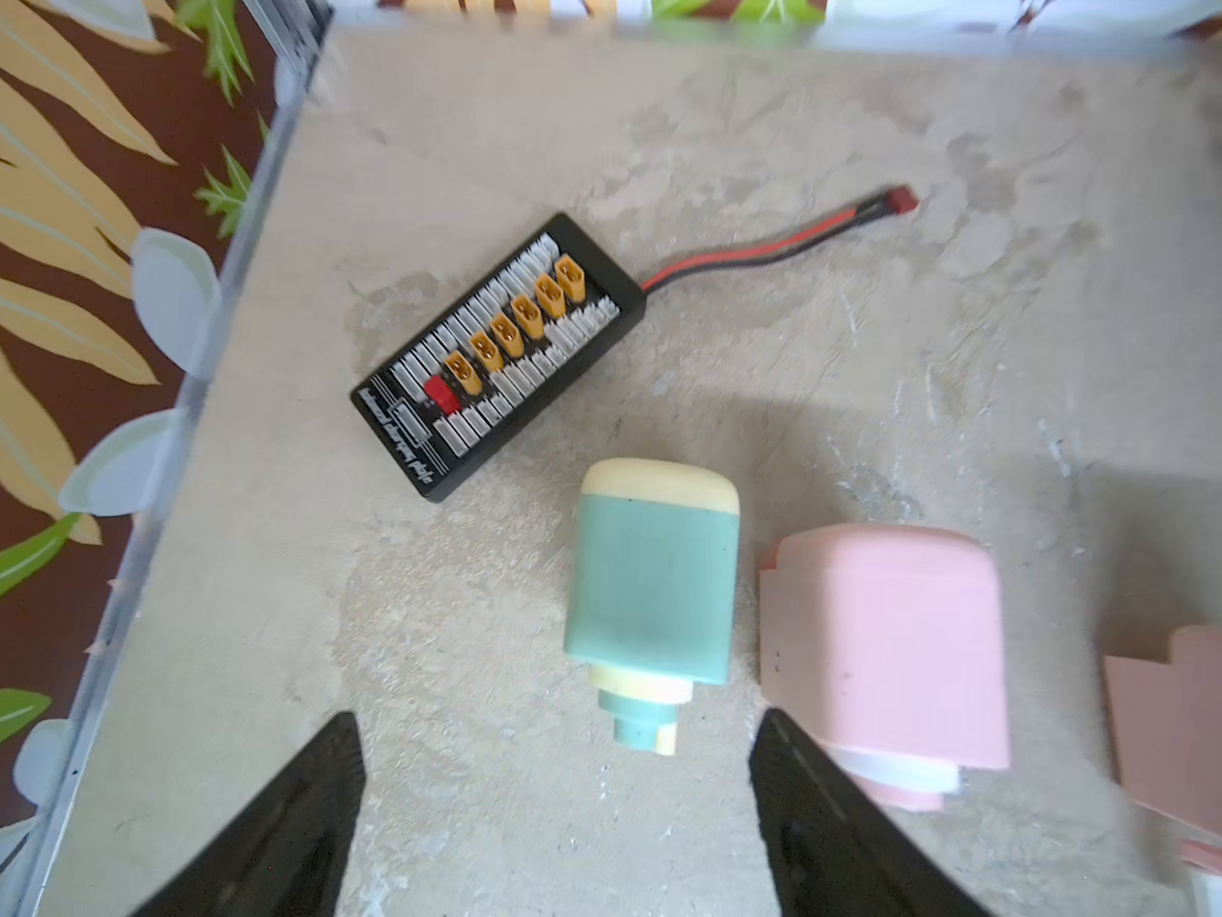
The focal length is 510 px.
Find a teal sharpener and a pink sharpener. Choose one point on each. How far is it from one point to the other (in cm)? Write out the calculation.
Teal sharpener: at (648, 625), depth ≈ 16.0 cm
Pink sharpener: at (877, 600), depth ≈ 15.4 cm
Offset in the image plane ≈ 6.9 cm
Depth offset = 16.0 - 15.4 = 0.6 cm
Distance = sqrt(offset in the image plane^2 + depth offset^2) = sqrt(6.9^2 + 0.6^2) = 6.9 cm
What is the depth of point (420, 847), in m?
0.22
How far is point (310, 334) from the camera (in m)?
0.29
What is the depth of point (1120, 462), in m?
0.23
